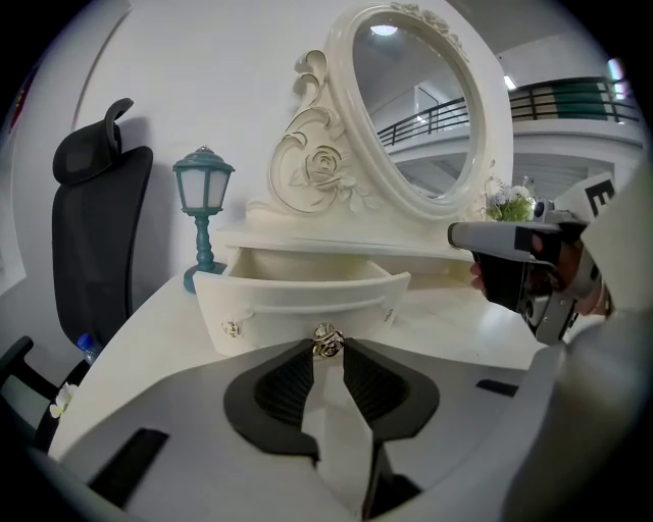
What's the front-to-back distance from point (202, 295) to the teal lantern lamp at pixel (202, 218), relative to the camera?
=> about 7.6 cm
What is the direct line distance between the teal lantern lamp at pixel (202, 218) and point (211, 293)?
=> about 13.7 cm
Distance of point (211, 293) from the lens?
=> about 8.6 cm
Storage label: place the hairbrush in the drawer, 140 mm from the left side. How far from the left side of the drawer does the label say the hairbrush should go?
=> 140 mm
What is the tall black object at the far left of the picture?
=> An office chair with a headrest
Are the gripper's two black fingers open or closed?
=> Open, with a gap between them
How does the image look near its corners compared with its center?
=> The corners fade to black, while the center is brightly lit.
